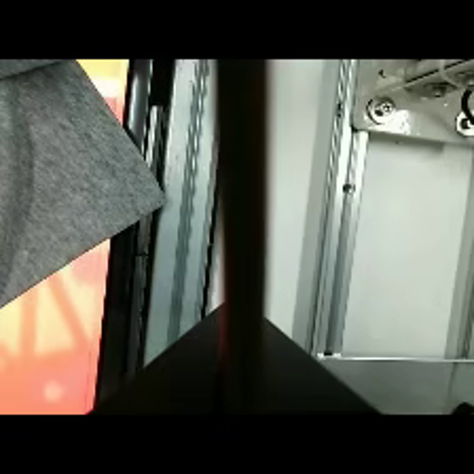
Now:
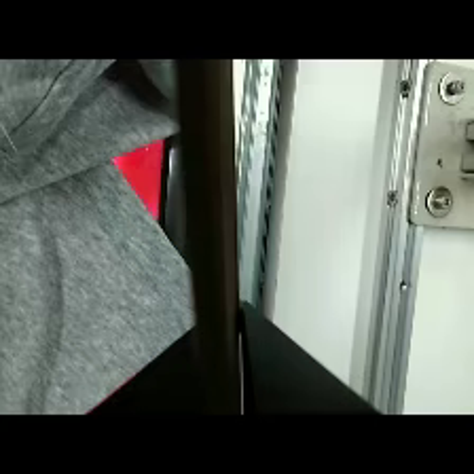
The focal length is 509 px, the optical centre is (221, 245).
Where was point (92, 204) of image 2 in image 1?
[60, 98]
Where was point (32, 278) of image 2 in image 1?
[2, 147]
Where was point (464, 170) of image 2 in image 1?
[407, 80]
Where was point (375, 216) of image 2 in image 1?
[324, 127]
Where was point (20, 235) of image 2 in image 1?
out of view
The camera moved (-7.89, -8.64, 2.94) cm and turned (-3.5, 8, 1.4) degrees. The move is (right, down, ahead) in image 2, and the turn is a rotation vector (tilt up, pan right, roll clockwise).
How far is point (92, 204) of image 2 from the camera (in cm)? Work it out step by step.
Match in image 1: (60, 98)
Lens distortion: small
Without the rotation = (60, 98) rotated by (3.5, -8, -1.4) degrees = (-31, 59)
Shift in y = 59 - 204 = -145 px
Pixels from centre = 59 - 245 = -186 px
Depth = (focal length * move down - pixels from centre * move ahead) / shift = (509 * (-8.64) - (-186) * 2.94) / (-145) = (-4397.76 - (-546.84)) / (-145) = -3850.92 / (-145) = 26.6 cm
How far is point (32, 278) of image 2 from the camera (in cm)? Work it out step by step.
Match in image 1: (2, 147)
Lens distortion: small
Without the rotation = (2, 147) rotated by (3.5, -8, -1.4) degrees = (-95, 112)
Shift in y = 112 - 278 = -166 px
Pixels from centre = 112 - 245 = -133 px
Depth = (focal length * move down - pixels from centre * move ahead) / shift = (509 * (-8.64) - (-133) * 2.94) / (-166) = (-4397.76 - (-391.02)) / (-166) = -4006.74 / (-166) = 24.1 cm
